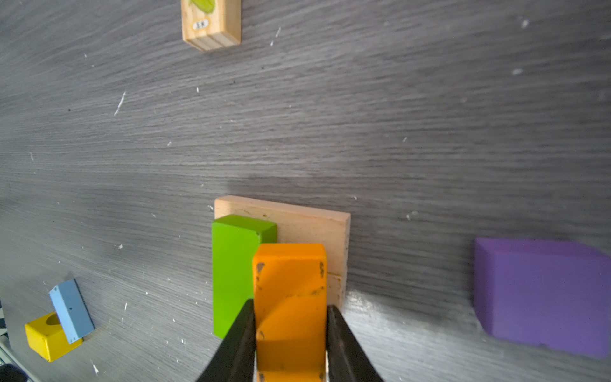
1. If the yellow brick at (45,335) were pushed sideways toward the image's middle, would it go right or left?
Right.
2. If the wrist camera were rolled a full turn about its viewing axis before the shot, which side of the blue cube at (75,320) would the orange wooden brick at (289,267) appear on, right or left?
Right.
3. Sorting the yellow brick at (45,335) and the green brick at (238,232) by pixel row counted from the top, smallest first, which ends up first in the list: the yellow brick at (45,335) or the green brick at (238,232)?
The green brick.
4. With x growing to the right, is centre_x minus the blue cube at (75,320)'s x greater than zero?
Yes.
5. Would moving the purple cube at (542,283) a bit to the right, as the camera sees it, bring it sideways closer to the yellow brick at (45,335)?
No.
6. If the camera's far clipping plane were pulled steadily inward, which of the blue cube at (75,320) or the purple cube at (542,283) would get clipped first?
The blue cube.
